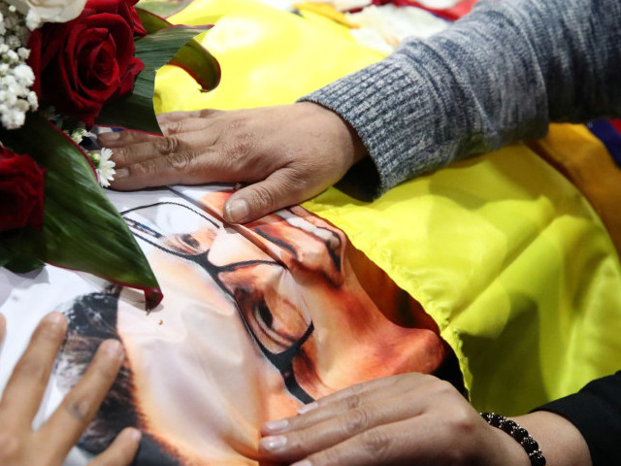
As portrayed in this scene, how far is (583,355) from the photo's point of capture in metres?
1.02

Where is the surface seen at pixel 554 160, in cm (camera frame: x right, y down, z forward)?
(31, -9, 111)

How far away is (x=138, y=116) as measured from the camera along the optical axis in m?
0.77

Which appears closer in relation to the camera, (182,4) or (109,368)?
(109,368)

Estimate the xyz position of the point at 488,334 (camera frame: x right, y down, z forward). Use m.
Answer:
(0.18, 0.10, 0.86)

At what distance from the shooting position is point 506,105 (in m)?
1.00

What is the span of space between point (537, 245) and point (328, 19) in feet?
1.51

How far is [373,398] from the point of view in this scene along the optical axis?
707 millimetres

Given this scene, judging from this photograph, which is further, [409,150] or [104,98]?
[409,150]

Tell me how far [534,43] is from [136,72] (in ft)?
1.66

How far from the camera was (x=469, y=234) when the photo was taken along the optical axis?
3.00 ft

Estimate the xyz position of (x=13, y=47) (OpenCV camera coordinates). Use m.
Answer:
(-0.24, -0.15, 0.67)

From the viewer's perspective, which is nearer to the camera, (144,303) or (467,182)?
(144,303)

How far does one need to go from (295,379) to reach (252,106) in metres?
0.34

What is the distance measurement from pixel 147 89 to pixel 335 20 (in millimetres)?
506

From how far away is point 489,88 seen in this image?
3.25 feet

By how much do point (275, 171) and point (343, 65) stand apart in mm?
236

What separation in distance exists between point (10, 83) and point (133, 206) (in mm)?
191

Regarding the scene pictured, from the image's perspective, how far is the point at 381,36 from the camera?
47.3 inches

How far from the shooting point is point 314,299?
2.65 ft

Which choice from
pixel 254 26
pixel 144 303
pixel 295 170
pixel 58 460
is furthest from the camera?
pixel 254 26

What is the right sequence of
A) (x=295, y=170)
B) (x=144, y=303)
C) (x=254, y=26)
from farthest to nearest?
(x=254, y=26) > (x=295, y=170) > (x=144, y=303)

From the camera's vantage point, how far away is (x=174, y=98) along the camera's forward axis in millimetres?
938
